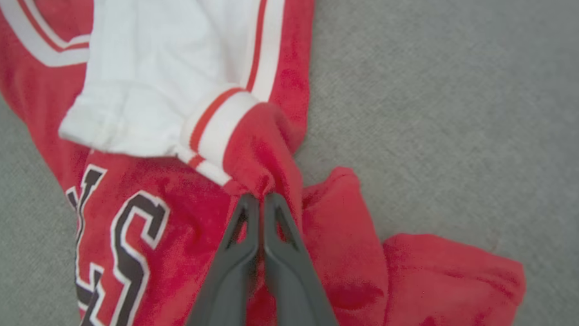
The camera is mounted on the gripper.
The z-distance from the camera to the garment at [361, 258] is 5.5in.
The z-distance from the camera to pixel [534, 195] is 7.1in.
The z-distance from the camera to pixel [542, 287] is 6.6in.
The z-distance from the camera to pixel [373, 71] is 7.6in.
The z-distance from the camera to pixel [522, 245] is 6.7in.
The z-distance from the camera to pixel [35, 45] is 6.7in.
